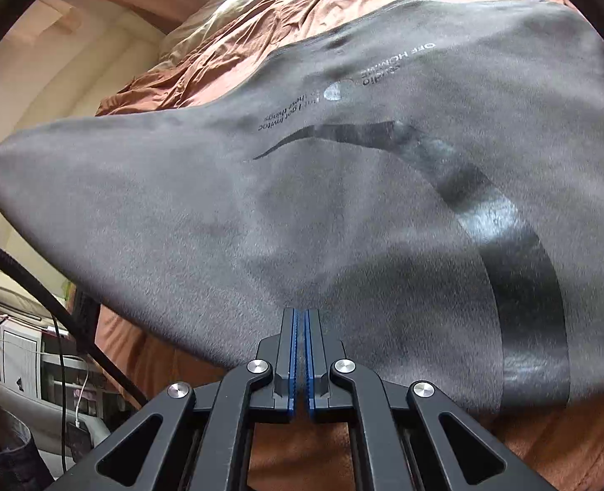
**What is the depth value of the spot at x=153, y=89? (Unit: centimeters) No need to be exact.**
71

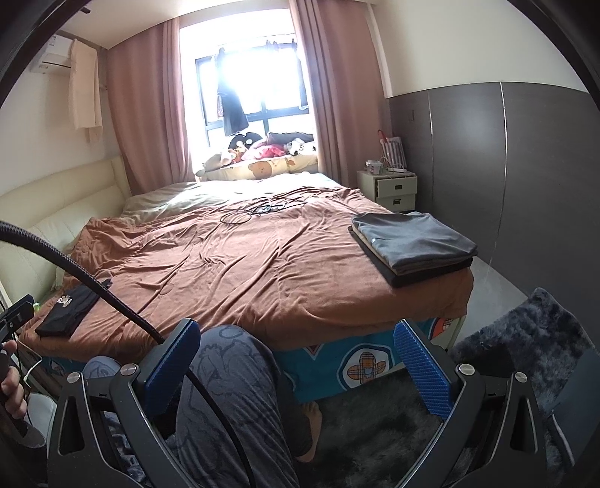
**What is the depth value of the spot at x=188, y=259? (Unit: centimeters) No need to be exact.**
75

